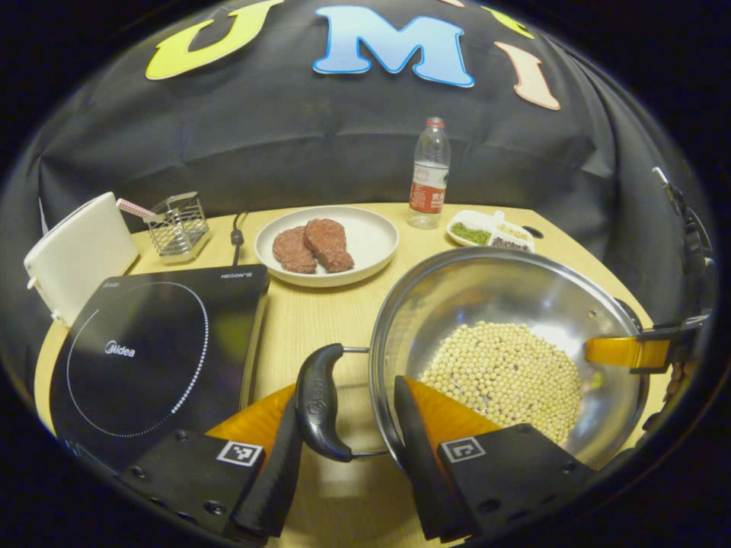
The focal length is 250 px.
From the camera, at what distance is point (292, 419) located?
0.09 m

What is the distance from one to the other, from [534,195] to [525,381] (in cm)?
65.6

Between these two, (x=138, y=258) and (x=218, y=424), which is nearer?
(x=218, y=424)

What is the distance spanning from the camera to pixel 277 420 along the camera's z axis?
90 millimetres

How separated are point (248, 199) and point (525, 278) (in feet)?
1.79

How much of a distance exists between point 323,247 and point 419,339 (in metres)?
0.19

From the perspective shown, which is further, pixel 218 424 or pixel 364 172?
pixel 364 172

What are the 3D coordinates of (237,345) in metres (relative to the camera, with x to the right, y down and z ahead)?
(-0.095, 0.061, 0.158)

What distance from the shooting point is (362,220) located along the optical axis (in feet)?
1.38

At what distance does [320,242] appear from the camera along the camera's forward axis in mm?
330

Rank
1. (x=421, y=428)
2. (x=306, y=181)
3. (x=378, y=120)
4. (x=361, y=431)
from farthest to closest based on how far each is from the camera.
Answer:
1. (x=306, y=181)
2. (x=378, y=120)
3. (x=361, y=431)
4. (x=421, y=428)

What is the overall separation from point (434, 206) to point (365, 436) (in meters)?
0.40

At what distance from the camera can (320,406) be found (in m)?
0.10

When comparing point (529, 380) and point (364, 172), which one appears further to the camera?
point (364, 172)

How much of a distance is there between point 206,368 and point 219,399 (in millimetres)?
31

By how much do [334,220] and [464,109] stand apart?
1.383ft

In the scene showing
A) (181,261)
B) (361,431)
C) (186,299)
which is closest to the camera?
(361,431)

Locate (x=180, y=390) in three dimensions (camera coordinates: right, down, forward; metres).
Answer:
(-0.128, 0.093, 0.115)

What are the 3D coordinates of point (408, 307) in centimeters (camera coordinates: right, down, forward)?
(3.4, 2.9, 18.5)

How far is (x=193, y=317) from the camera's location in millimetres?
173

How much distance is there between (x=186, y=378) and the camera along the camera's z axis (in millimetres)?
124

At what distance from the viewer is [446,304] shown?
218mm

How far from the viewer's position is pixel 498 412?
0.15 m
